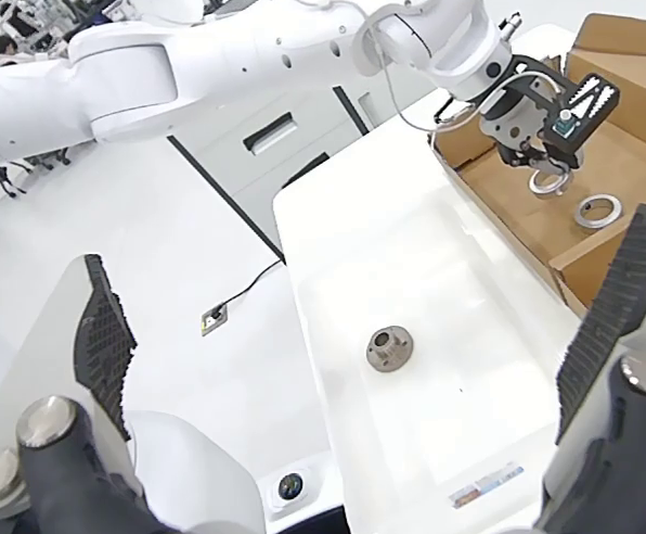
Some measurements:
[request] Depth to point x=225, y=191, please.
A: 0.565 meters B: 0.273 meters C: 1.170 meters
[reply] C
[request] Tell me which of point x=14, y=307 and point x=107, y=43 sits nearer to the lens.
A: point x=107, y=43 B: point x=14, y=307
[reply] A
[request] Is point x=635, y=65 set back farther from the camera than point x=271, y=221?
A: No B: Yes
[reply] A
